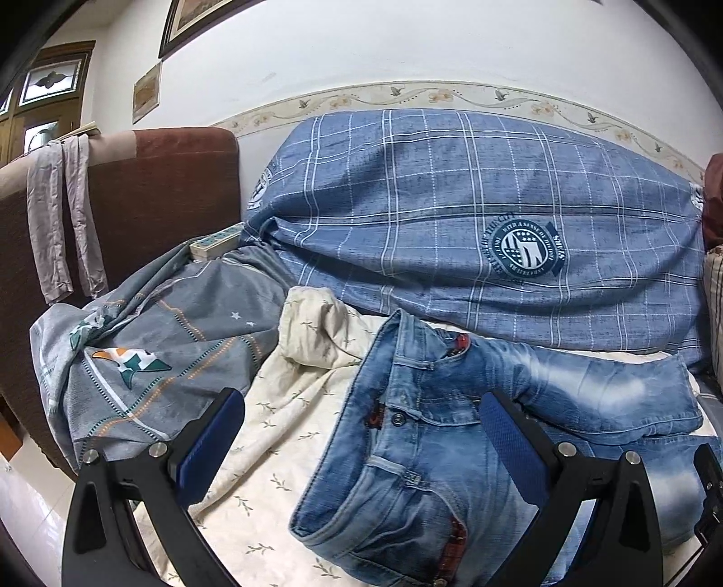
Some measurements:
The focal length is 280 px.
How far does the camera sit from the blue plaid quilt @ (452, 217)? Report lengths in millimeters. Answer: Roughly 457 mm from the viewpoint.
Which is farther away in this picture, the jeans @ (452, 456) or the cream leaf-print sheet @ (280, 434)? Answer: Farther: the cream leaf-print sheet
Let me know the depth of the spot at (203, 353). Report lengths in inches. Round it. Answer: I'd say 12 in.
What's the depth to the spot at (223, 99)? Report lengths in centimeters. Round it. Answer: Looks like 74 cm.
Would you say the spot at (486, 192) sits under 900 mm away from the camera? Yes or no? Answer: yes
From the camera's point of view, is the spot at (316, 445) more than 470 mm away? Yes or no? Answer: no
